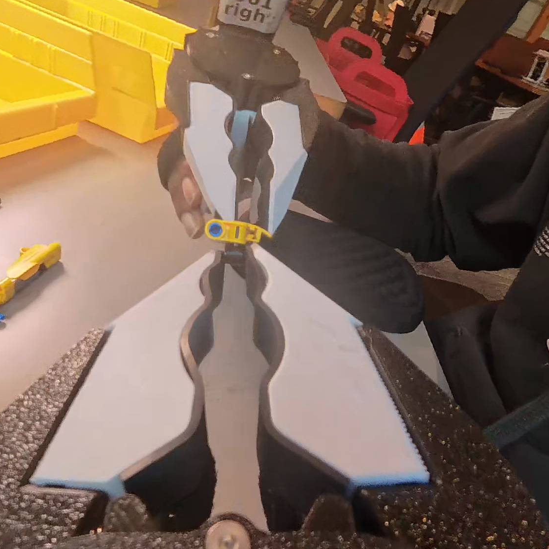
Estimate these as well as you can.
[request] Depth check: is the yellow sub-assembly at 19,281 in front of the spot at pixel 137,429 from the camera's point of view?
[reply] No.
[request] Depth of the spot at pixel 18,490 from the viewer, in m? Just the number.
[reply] 0.06
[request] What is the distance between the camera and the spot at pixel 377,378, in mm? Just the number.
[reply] 84
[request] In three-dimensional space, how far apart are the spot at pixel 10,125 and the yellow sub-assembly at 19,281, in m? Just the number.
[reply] 0.17
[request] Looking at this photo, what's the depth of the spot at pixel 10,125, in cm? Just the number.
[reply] 32
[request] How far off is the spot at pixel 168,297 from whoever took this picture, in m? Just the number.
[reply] 0.10
